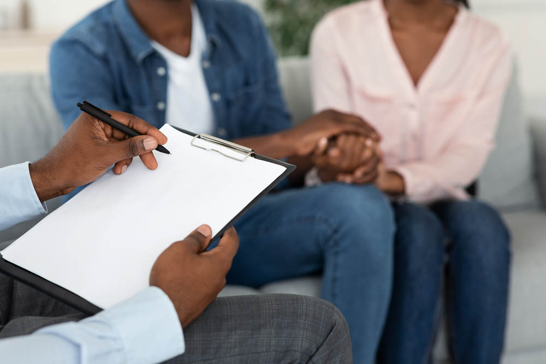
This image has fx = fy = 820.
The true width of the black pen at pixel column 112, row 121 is 0.9 cm.
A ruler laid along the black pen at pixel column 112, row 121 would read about 14.0 cm.
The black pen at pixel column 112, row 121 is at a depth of 109.7 cm.
